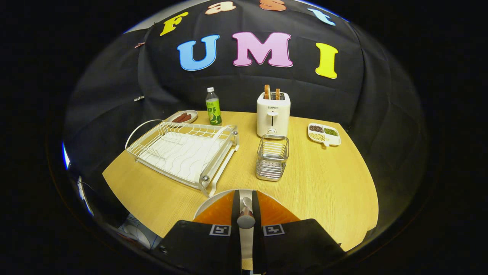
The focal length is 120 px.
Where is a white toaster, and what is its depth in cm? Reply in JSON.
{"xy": [272, 108], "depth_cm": 40.4}
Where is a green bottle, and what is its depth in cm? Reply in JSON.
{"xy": [212, 98], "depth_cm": 50.5}
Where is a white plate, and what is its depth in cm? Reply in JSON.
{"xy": [190, 112], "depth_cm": 74.1}
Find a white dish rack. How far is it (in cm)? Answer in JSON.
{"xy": [182, 149], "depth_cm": 43.7}
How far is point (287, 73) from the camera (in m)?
0.596
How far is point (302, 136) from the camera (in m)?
0.502
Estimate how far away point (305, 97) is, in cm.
68.0
